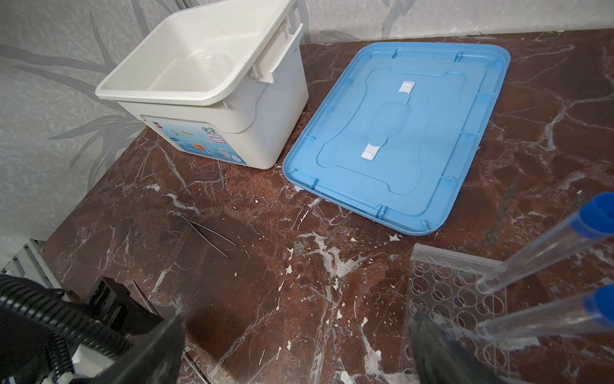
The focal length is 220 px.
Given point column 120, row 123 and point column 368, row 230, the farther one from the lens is point column 120, row 123.
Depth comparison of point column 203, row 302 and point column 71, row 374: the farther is point column 203, row 302.
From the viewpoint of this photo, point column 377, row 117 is 0.387 meters away.
